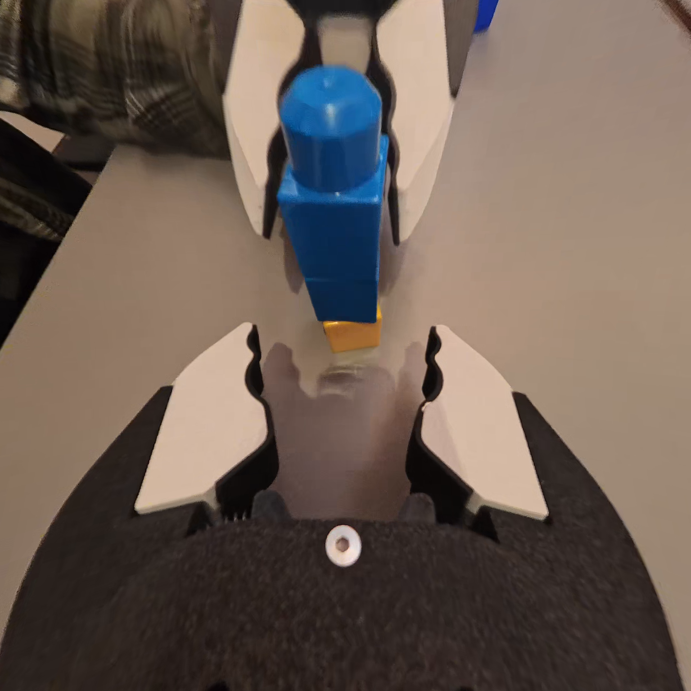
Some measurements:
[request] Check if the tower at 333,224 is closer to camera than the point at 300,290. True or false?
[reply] True
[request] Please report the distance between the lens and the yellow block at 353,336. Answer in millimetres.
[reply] 168mm.
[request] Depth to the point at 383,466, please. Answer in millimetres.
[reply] I'd estimate 159mm.
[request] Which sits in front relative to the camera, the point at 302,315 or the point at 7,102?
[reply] That would be the point at 302,315.
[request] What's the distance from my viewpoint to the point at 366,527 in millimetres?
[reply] It's about 52mm away.
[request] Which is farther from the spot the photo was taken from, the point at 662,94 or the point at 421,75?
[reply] The point at 662,94 lies farther out.
